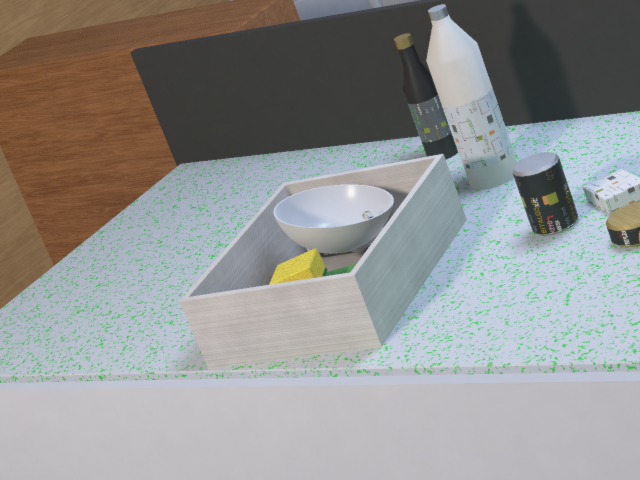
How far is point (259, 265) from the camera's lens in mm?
2938

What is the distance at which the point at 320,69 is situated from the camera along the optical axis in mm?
3450

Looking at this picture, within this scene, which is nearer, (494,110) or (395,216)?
(395,216)

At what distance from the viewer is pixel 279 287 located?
2.658 m

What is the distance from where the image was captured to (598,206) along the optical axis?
2.814m

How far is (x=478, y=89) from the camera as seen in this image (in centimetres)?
298.7

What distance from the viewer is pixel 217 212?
3418 mm

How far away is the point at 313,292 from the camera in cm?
263.9

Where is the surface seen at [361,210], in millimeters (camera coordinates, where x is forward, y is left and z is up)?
(2961, -67, 48)

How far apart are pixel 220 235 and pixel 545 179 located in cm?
76.2

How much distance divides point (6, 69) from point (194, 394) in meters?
1.948

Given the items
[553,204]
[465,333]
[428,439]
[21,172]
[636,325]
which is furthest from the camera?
[21,172]

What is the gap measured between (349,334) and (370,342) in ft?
0.109

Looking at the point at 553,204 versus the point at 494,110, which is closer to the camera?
the point at 553,204

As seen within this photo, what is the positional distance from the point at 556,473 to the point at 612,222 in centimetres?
58.0

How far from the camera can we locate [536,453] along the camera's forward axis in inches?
86.23

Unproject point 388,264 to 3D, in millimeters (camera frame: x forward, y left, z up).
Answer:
(2695, -101, -36)
